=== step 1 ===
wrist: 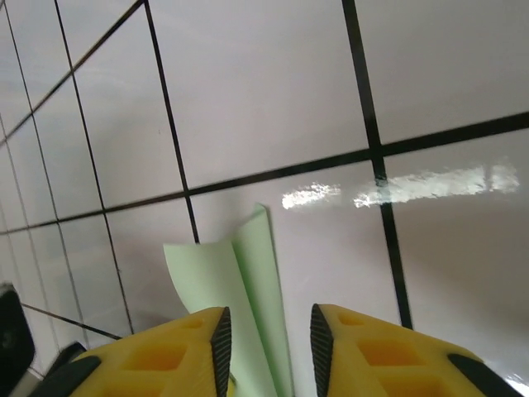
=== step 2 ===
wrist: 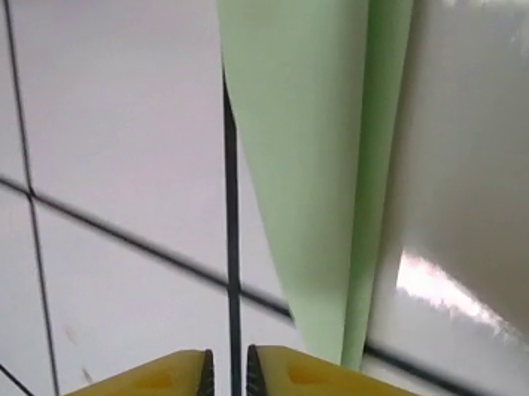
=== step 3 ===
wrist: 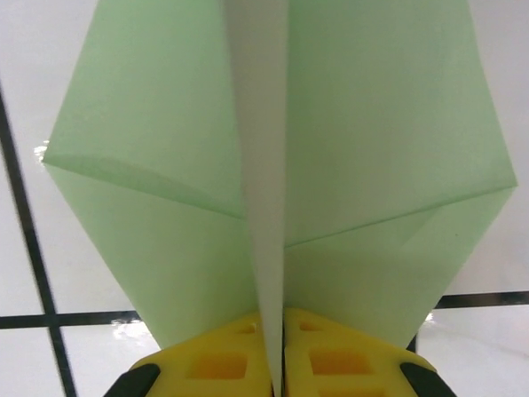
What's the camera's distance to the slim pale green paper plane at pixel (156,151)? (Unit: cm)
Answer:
About 8.6 centimeters.
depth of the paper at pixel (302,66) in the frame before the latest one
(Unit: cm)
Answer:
About 11.0 centimeters.
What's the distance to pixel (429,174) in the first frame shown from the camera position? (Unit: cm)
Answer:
About 9.4 centimeters.
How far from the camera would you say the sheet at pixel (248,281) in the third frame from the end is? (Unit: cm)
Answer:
About 14.9 centimeters.
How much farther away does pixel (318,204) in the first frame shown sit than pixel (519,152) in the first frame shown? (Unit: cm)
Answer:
About 3.9 centimeters.
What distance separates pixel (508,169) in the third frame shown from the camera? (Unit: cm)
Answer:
About 8.3 centimeters.
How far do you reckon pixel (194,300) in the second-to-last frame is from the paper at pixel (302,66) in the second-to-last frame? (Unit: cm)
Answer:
About 7.3 centimeters.
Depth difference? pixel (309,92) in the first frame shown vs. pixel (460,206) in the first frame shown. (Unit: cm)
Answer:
About 2.3 centimeters.
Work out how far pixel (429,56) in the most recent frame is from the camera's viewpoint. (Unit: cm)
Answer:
About 7.8 centimeters.
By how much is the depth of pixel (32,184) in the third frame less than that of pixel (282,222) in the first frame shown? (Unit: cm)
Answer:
4.1 centimeters.
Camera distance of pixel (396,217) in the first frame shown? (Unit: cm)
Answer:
About 10.2 centimeters.
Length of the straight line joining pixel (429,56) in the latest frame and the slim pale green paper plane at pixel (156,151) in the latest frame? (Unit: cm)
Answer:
About 6.7 centimeters.
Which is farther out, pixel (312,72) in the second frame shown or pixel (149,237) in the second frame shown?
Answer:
Pixel (149,237) in the second frame shown.
